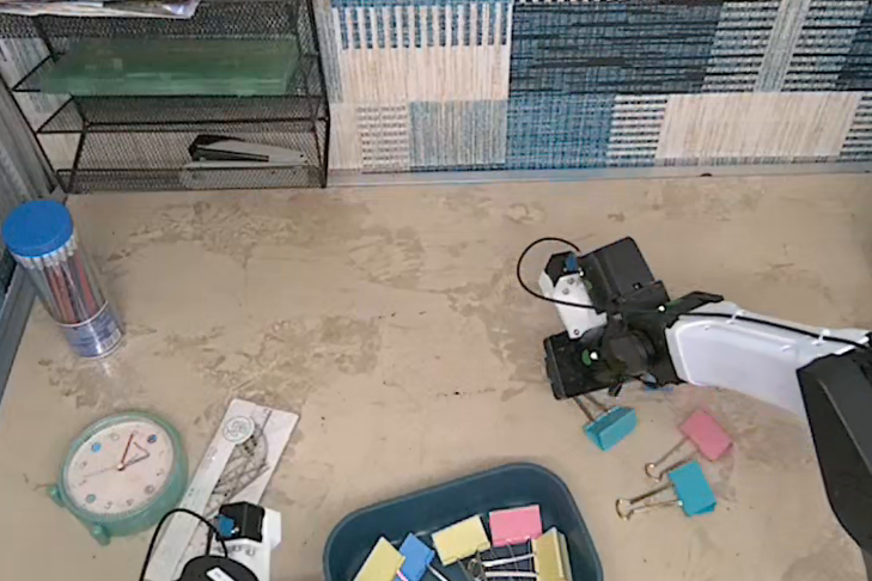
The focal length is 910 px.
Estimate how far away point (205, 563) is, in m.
0.646
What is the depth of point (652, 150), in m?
1.251
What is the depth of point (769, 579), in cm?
88.6
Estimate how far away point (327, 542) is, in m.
0.849
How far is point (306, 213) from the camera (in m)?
1.193
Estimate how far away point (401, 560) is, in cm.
86.4
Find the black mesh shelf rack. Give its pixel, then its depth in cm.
(142, 53), 109.7 cm
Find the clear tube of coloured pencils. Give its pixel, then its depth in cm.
(38, 232), 92.9 cm
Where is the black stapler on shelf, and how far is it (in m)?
(205, 146), 1.119 m
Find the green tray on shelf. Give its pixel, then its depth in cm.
(196, 62), 98.7 cm
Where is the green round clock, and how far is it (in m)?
(124, 470), 0.936 m
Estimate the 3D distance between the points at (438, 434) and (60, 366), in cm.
44.4
